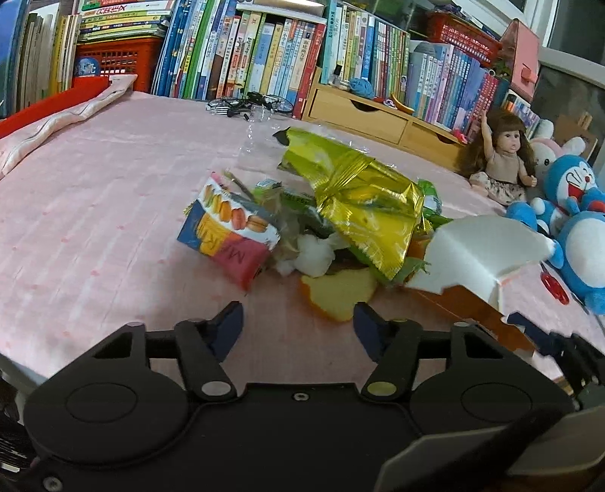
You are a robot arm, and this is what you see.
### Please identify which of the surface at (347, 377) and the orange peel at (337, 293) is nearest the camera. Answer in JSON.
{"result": "surface at (347, 377)"}

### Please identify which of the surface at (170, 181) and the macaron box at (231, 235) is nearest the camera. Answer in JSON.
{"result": "macaron box at (231, 235)"}

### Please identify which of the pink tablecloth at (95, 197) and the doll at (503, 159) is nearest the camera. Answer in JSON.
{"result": "pink tablecloth"}

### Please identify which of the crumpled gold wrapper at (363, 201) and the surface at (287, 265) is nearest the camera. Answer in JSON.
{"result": "crumpled gold wrapper at (363, 201)"}

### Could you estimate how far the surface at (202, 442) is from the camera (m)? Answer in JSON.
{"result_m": 0.042}

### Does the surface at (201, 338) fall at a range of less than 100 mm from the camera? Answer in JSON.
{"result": true}

